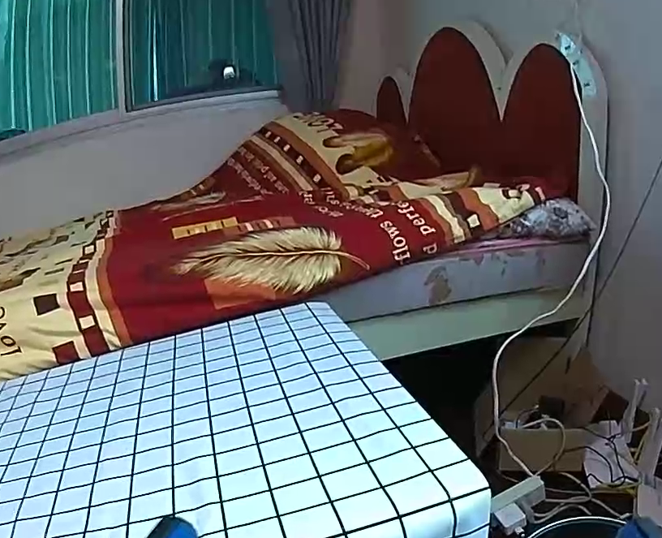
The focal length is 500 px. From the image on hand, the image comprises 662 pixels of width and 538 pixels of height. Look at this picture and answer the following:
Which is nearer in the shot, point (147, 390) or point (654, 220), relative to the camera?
point (147, 390)

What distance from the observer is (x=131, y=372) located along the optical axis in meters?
0.680

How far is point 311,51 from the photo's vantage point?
2179 millimetres

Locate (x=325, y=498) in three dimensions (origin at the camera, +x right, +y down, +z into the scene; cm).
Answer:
(-0.8, 18.9, 38.0)

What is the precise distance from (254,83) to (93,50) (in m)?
0.822

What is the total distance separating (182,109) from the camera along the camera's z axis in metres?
2.155

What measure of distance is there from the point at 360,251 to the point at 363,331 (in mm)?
163

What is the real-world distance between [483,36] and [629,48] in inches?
23.02

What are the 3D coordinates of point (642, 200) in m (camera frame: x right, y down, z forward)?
(0.698, -0.193, 0.972)

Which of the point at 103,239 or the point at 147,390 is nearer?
the point at 147,390

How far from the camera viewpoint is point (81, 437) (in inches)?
20.45

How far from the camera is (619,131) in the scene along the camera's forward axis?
1.013 m

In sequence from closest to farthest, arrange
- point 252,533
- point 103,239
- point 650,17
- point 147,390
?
point 252,533
point 147,390
point 650,17
point 103,239

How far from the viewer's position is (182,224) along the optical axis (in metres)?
1.224

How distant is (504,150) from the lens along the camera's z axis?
138.0cm

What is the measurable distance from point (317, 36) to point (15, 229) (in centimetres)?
161.9

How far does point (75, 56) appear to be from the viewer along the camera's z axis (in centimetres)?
198.8

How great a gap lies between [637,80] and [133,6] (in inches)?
84.17

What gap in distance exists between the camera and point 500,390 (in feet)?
3.891

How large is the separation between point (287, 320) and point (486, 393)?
25.03 inches

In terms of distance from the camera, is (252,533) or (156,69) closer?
(252,533)

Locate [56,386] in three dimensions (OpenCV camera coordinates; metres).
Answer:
(-0.428, 0.154, 0.665)

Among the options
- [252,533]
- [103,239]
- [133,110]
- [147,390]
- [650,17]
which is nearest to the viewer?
[252,533]
